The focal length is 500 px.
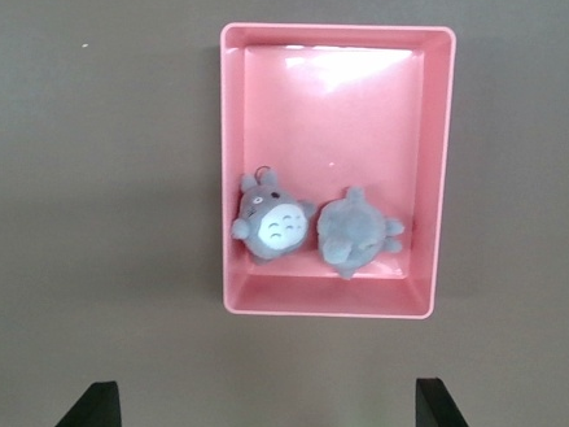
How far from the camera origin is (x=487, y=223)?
0.647 meters

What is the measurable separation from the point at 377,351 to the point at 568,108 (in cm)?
40.3

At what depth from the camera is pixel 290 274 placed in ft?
2.232

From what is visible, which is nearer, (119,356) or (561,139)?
(561,139)

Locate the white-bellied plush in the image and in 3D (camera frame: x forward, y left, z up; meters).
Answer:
[276, 219], at (0.590, 0.009, -0.008)

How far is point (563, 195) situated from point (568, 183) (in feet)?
0.053

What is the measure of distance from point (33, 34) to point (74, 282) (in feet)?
1.077

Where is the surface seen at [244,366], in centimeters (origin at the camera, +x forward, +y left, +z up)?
(72.0, 5.7, -21.8)

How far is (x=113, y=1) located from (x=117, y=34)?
38mm

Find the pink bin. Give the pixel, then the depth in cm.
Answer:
[329, 100], 62.2 cm

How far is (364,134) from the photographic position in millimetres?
629

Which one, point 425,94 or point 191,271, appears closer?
point 425,94

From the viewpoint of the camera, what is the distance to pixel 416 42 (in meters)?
0.564

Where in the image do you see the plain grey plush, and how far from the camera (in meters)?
(355,232), 0.588 meters

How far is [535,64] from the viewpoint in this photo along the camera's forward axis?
594 millimetres

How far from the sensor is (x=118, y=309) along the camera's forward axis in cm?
71.1

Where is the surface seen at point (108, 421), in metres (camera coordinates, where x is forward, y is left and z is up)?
(0.143, 0.050, -0.058)

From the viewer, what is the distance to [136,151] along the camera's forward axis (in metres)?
0.654

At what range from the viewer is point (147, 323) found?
2.341ft

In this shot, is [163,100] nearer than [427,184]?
No
